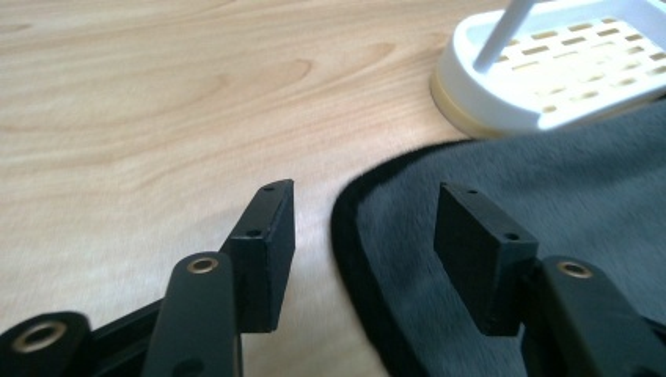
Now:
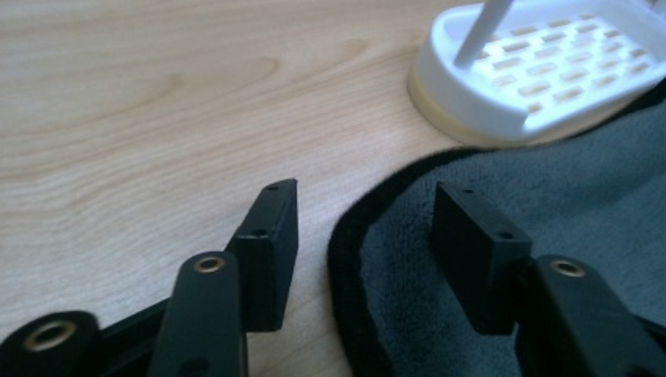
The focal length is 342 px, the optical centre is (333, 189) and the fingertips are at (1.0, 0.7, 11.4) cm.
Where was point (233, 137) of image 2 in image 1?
[272, 131]
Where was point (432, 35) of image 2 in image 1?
[454, 40]
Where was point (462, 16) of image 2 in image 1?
[484, 22]
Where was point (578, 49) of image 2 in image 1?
[598, 53]
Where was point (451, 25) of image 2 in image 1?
[473, 31]
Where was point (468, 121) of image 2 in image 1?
[484, 120]
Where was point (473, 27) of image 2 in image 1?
[493, 32]
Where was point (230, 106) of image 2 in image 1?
[269, 103]
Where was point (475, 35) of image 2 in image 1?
[494, 39]
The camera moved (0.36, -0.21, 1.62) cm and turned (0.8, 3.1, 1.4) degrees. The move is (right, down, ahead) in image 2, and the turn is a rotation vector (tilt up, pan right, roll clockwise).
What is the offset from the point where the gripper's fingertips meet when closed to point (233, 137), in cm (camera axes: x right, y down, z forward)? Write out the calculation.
In image 1: (272, 131)
Lens distortion: small
Without the rotation = (272, 131) rotated by (-0.8, -3.1, -1.4) degrees = (252, 137)
Shift in x = 252 - 233 = 19 px
Pixels from centre = 252 - 333 = -81 px
Depth = (focal length · move right - pixels from centre · move ahead) / shift = (342 · 0.36 - (-81) · 1.62) / 19 = (123.12 - (-131.22)) / 19 = 254.34 / 19 = 13.4 cm
Right of the camera = (x - centre x) · depth / focal length = (233 - 333) · 13.4 / 342 = -3.9 cm
Down from the camera = (y - centre y) · depth / focal length = (137 - 189) · 13.4 / 342 = -2.0 cm
Offset = (right, down, depth) - fingertips = (-3.9, -2.0, 13.4) - (1.0, 0.7, 11.4) = (-4.9, -2.7, 2.0) cm
If I closed now, would that point be between the fingertips? no
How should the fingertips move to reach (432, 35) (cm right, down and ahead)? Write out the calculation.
In image 1: (454, 40)
Lens distortion: small
Without the rotation = (454, 40) rotated by (-0.8, -3.1, -1.4) degrees = (429, 46)
Shift in y = 46 - 35 = 11 px
Pixels from centre = 46 - 189 = -143 px
Depth = (focal length · move down - pixels from centre · move ahead) / shift = (342 · (-0.21) - (-143) · 1.62) / 11 = (-71.82 - (-231.66)) / 11 = 159.84 / 11 = 14.5 cm
Right of the camera = (x - centre x) · depth / focal length = (432 - 333) · 14.5 / 342 = 4.2 cm
Down from the camera = (y - centre y) · depth / focal length = (35 - 189) · 14.5 / 342 = -6.5 cm
Offset = (right, down, depth) - fingertips = (4.2, -6.5, 14.5) - (1.0, 0.7, 11.4) = (3.2, -7.2, 3.1) cm
If I closed now, would that point be between the fingertips? no
